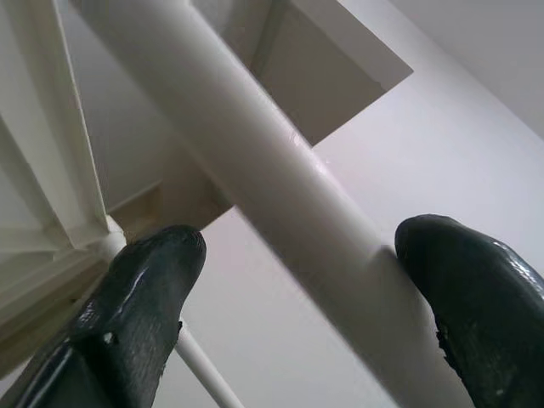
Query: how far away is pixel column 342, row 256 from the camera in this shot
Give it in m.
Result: 0.085 m
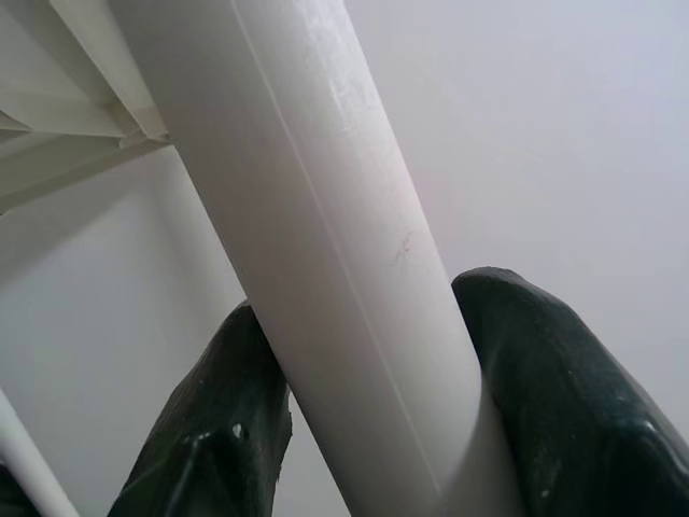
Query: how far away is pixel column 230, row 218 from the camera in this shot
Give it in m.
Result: 0.063 m
